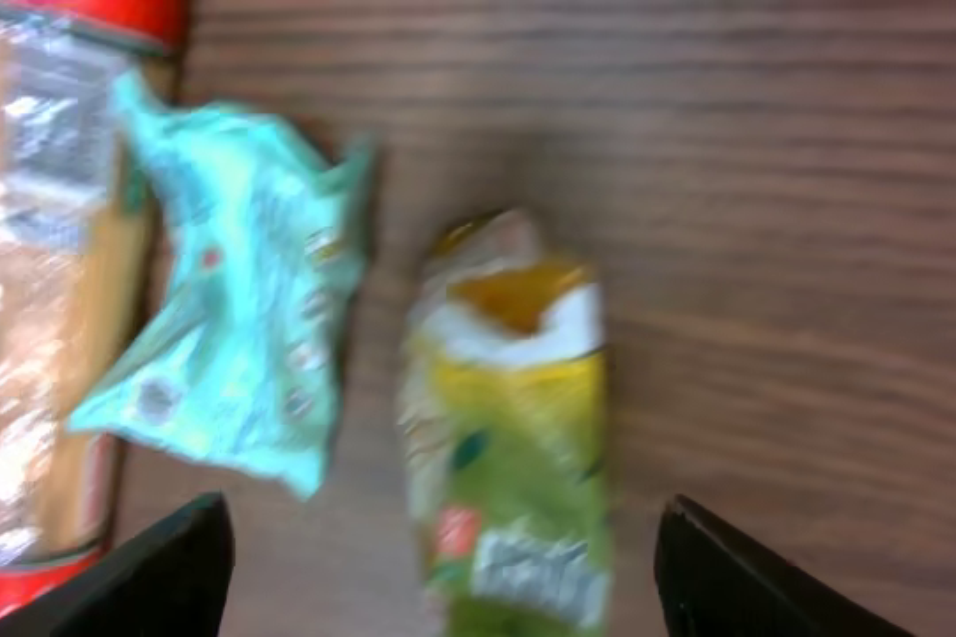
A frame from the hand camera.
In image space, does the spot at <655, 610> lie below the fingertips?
yes
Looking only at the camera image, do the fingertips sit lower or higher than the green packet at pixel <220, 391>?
lower
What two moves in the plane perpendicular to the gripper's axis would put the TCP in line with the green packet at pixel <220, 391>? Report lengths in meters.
left: 0.068 m and down: 0.023 m
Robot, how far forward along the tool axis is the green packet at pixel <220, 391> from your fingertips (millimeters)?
78 mm
